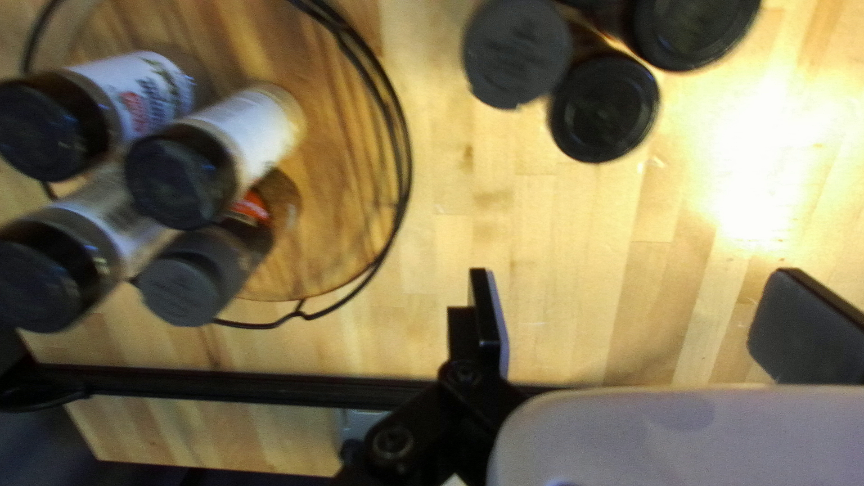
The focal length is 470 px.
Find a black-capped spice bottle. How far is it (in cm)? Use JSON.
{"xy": [193, 279], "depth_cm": 22.1}
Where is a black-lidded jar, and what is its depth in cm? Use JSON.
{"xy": [79, 245], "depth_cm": 22.4}
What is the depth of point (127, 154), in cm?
19.8
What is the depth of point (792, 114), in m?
0.283
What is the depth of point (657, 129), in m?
0.296
